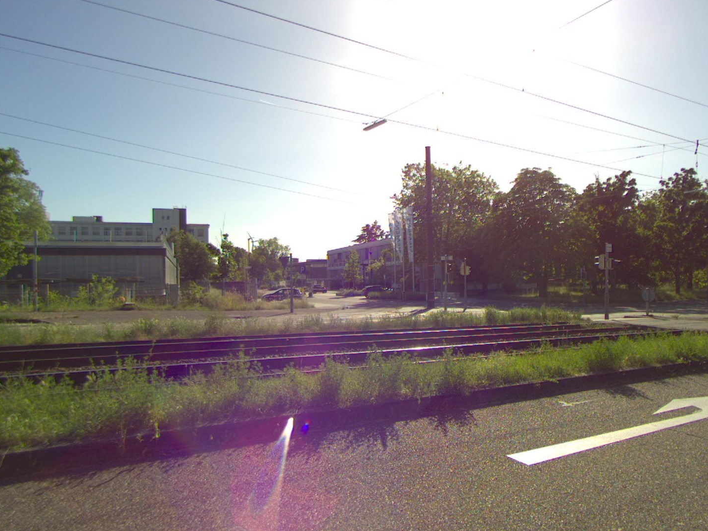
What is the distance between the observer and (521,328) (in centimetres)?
1439

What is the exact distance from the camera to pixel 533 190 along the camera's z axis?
47846mm

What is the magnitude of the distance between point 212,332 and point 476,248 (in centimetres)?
4371

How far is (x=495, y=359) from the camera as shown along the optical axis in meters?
6.96

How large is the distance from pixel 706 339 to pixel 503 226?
3864 cm

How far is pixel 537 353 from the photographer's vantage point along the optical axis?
785 centimetres

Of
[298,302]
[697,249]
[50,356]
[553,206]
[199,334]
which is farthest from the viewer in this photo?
[697,249]

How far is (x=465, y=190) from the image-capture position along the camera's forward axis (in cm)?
6228

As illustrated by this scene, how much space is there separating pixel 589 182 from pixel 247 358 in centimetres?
4686

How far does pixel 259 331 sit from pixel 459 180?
174 ft

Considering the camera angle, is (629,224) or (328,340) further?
(629,224)

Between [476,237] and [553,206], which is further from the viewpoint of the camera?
[476,237]

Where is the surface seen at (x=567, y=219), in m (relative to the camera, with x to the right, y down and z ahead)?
(20.41, -4.20, 46.56)

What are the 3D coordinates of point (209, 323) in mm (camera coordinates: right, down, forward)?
(-3739, 1429, 12527)

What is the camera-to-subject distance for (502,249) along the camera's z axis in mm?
46323

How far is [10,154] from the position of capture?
24.4 metres

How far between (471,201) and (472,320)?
46.4 meters

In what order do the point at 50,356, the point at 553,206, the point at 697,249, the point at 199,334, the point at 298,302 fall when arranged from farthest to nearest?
the point at 697,249
the point at 553,206
the point at 298,302
the point at 199,334
the point at 50,356

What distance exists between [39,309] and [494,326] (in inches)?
725

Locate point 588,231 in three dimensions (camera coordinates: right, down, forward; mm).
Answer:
(22197, -3099, 46087)

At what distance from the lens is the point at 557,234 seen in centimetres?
4469

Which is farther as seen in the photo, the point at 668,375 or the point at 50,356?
the point at 50,356

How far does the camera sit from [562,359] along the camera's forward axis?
7.60 metres
